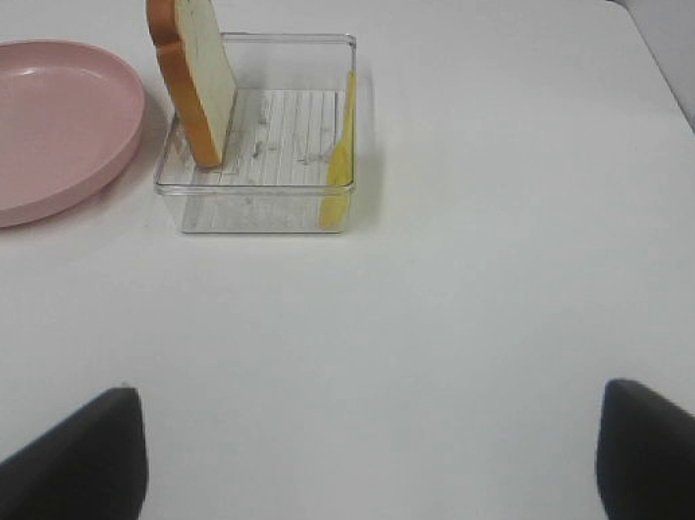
point 218,94 or point 563,386 farther away: point 218,94
direct distance point 218,94–point 495,298: 26.0 cm
camera depth of point 495,298: 43.1 cm
3D distance between point 563,386 and point 125,222: 31.2 cm
camera-to-point 183,186 distance: 44.2 cm
viewer distance to point 129,302: 43.2 cm
point 125,222 depth: 47.9 cm
point 623,429 depth value: 10.9 cm
